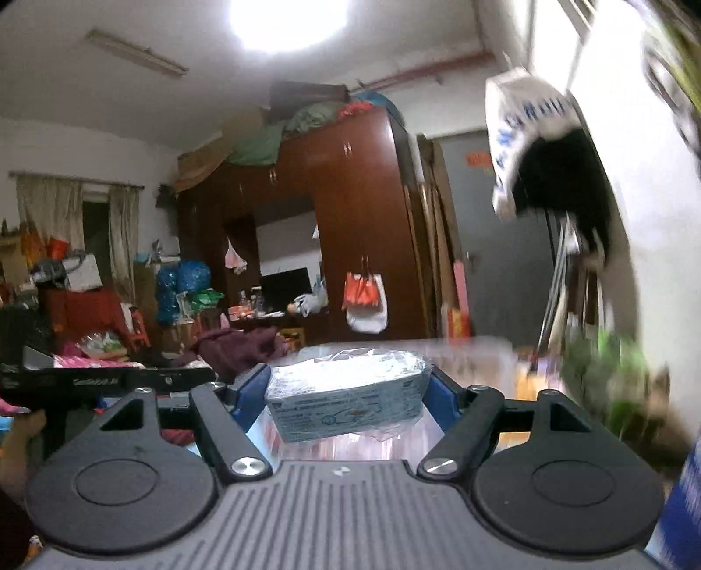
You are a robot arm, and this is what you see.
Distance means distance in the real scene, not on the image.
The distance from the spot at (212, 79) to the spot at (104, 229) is two hundred five centimetres.
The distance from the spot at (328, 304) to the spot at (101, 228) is two hundred seventy-eight centimetres.
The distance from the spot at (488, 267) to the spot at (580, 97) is one hundred seventy-two centimetres.
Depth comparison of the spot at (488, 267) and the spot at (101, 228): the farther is the spot at (101, 228).
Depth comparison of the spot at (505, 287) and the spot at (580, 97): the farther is the spot at (505, 287).
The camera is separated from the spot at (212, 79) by two hundred fifty-four centimetres.
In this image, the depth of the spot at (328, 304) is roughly two hundred seventy-one centimetres.
